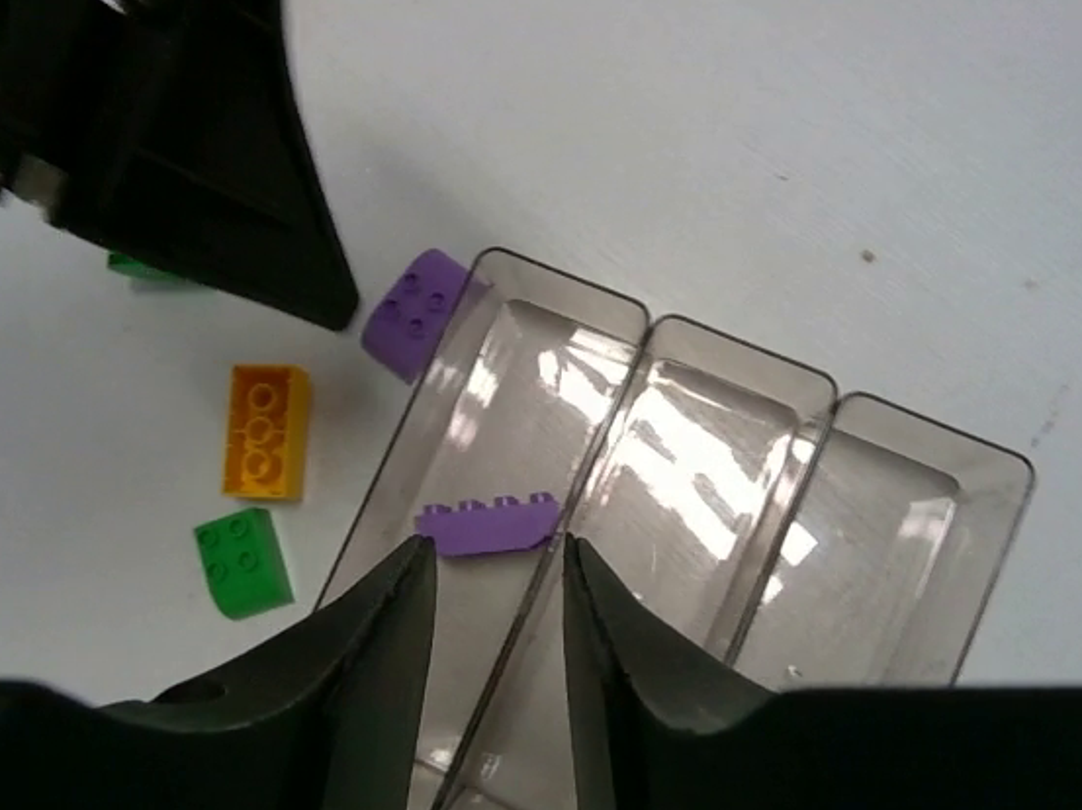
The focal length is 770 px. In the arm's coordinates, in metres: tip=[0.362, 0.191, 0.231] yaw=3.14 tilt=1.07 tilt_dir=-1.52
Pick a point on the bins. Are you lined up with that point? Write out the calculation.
Bins: pixel (497, 576)
Spot straight below the gripper: (563, 585)
Offset right in the picture ≈ -0.031 m
Offset up in the picture ≈ 0.004 m
Picture right, in the arm's axes = (cos(yaw), sin(yaw)) = (cos(3.14), sin(3.14)) = (-1.000, 0.002)
Picture up, in the arm's axes = (-sin(yaw), cos(yaw)) = (-0.002, -1.000)
Move = offset right · picture right + offset up · picture up = -0.031 · (-1.000, 0.002) + 0.004 · (-0.002, -1.000) = (0.031, -0.004) m
Goal = tip + move = (0.362, 0.191) + (0.031, -0.004) = (0.393, 0.187) m
Distance to move = √(0.031² + (-0.004)²) = 0.031 m
Lined up (within 0.02 m)? 0.031 ≥ 0.02, so no
